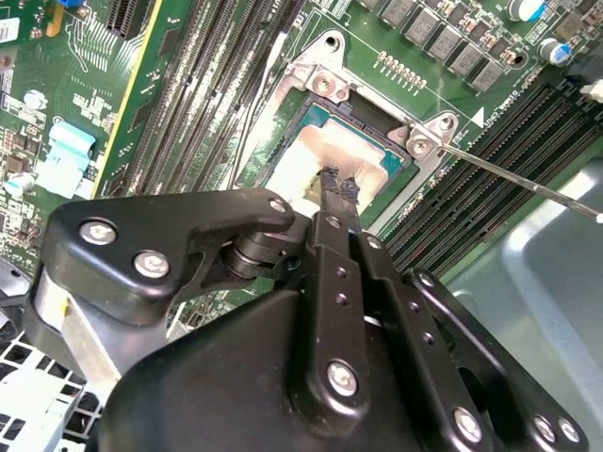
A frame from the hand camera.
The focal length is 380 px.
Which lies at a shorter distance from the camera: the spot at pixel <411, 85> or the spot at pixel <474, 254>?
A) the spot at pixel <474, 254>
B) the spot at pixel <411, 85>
B
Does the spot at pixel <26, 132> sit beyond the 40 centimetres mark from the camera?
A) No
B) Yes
A
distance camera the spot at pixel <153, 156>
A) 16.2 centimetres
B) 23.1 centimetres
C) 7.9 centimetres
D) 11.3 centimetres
A
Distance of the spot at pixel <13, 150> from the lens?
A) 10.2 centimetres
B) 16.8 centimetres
B
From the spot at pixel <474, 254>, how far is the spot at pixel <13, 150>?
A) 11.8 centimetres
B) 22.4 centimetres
B
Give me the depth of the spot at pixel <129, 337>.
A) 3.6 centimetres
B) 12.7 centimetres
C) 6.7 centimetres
C
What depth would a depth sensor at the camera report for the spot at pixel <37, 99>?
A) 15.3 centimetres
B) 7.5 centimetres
A
